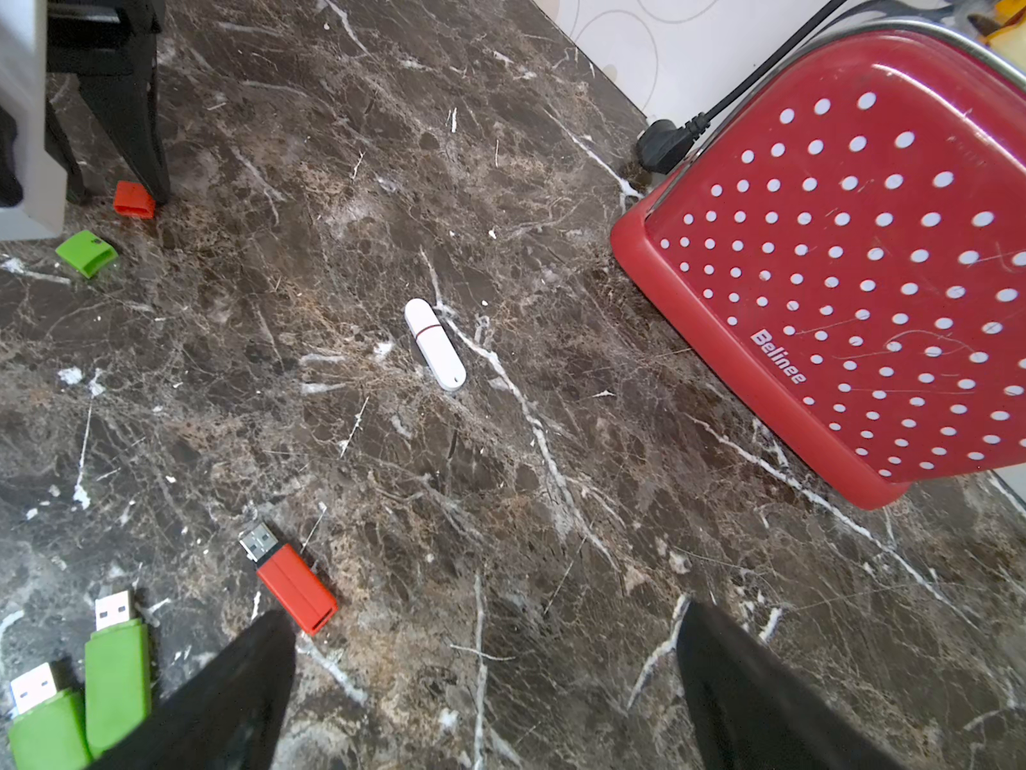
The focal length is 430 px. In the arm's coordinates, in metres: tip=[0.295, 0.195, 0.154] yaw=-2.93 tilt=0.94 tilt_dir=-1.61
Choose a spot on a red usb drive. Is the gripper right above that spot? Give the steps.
Red usb drive: at (284, 573)
Going straight down, the gripper lands at: (403, 609)
Error right in the image ≈ -0.057 m
Error up in the image ≈ 0.014 m
Image right, in the arm's axes = (cos(yaw), sin(yaw)) = (cos(-2.93), sin(-2.93)) = (-0.978, -0.210)
Image up, in the arm's axes = (-sin(yaw), cos(yaw)) = (0.210, -0.978)
Move = error right * image right + error up * image up = -0.057 * (-0.978, -0.210) + 0.014 * (0.210, -0.978) = (0.059, -0.002) m
New position = tip + move = (0.295, 0.195) + (0.059, -0.002) = (0.354, 0.193) m
Distance to move = sqrt(0.059^2 + (-0.002)^2) = 0.059 m
Lined up (within 0.02 m)? 0.059 >= 0.02, so no
